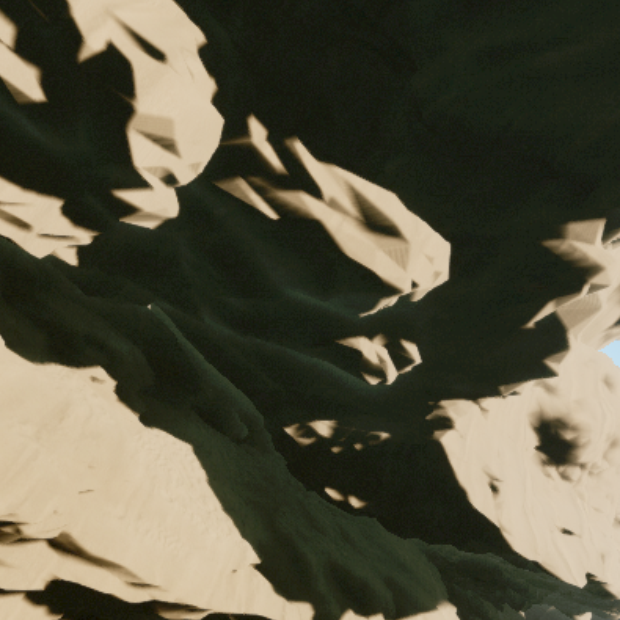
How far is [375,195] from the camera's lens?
45.7 ft

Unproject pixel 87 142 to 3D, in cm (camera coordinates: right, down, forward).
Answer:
(-491, -365, 1083)

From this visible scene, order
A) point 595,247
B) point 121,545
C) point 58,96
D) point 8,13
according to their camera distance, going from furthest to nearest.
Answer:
point 595,247 > point 121,545 > point 58,96 > point 8,13

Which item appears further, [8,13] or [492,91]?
[492,91]

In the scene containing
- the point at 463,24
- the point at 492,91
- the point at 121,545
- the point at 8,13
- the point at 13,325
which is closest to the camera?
the point at 8,13

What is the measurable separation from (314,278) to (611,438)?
16406 millimetres

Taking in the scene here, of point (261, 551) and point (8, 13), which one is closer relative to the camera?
point (8, 13)

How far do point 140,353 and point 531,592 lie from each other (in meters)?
27.2

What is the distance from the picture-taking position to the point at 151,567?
12052 mm

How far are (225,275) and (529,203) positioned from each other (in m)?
9.53

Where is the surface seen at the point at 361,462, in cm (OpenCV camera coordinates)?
(178, 548, 1786)

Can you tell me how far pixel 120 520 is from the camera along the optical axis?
40.5 ft

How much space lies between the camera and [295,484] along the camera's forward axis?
24411 millimetres

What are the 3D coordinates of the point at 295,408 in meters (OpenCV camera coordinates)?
(-0.66, 4.11, 20.41)

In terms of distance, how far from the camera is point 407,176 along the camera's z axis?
53.2ft

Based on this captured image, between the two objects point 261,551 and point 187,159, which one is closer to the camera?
point 187,159

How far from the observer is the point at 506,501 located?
17.1m

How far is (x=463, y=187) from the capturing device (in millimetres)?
16024

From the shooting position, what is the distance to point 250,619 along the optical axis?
14.4 meters

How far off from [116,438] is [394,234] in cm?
943

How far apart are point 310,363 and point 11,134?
13.2 m

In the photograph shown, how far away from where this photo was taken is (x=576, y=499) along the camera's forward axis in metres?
21.0

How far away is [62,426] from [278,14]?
12828 millimetres
